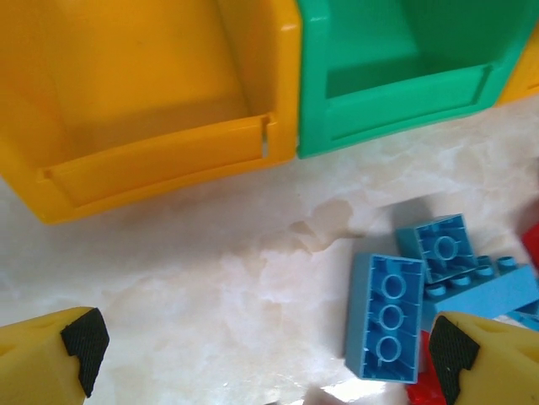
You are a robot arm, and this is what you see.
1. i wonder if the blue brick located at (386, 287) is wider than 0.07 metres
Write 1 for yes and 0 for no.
0
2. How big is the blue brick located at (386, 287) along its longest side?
around 0.064 metres
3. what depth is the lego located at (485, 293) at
around 0.174 metres
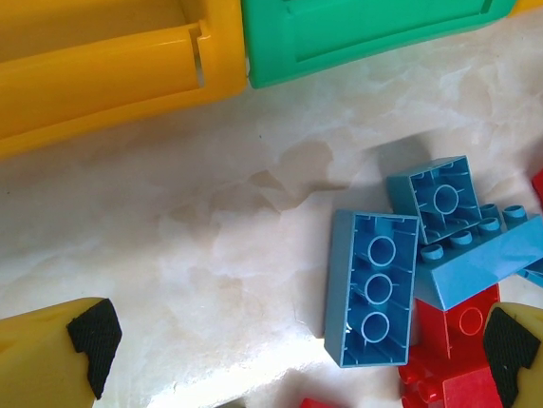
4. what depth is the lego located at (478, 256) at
around 0.160 metres
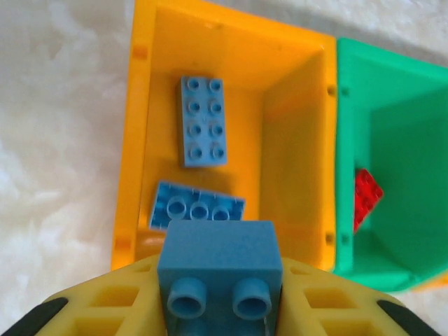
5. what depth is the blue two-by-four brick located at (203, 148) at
around 0.193 metres
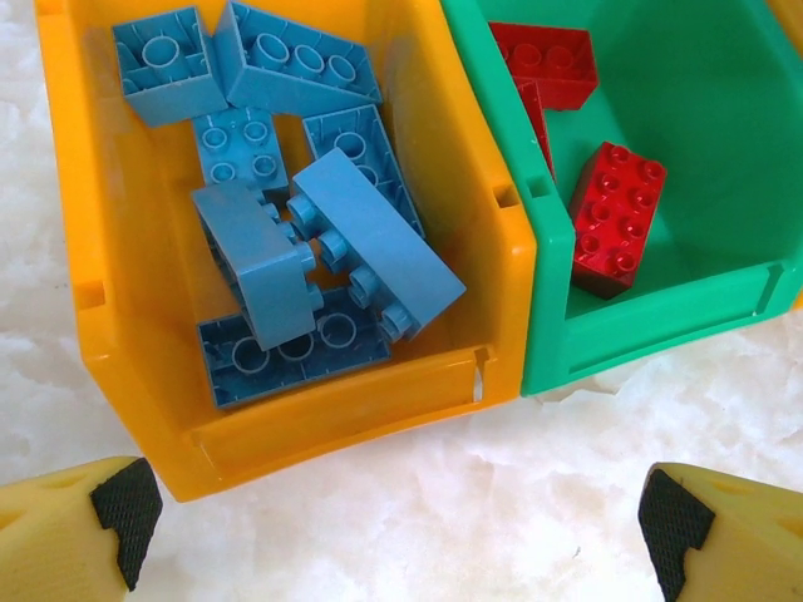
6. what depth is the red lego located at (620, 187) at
around 0.216 metres
